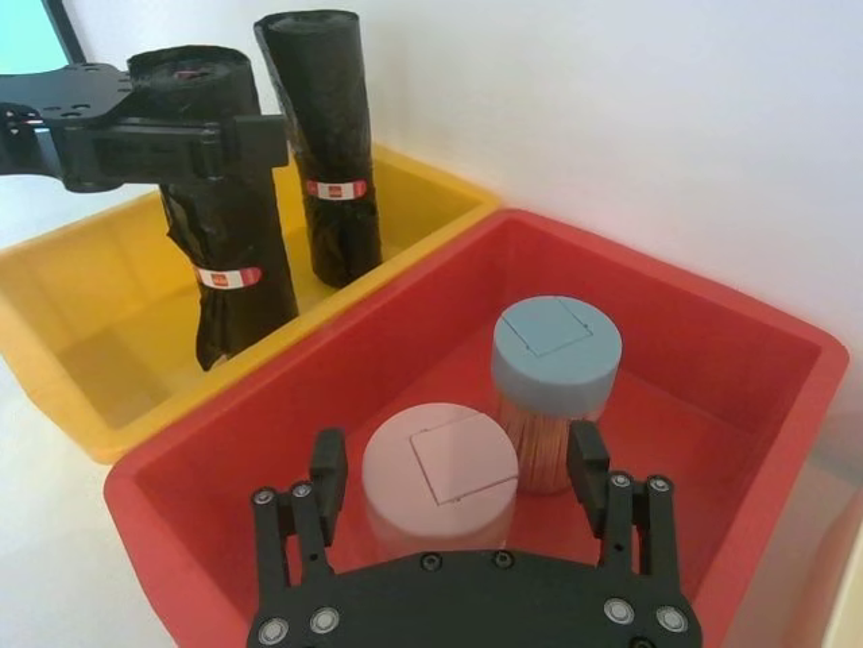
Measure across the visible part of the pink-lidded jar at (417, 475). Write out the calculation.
Real size ≈ 4.8 cm
Opposite edges: (362, 475), (517, 475)
Size in pixels = 517 − 362 = 155 px
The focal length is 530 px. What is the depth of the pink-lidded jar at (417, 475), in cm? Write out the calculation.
Distance = focal length × real size ÷ size in pixels = 530 × 4.8 ÷ 155 = 16.4 cm
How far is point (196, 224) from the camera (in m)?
0.228
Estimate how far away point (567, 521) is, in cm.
23.6
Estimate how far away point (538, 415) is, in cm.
20.4
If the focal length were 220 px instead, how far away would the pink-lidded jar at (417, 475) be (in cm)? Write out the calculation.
Distance = focal length × real size ÷ size in pixels = 220 × 4.8 ÷ 155 = 6.8 cm
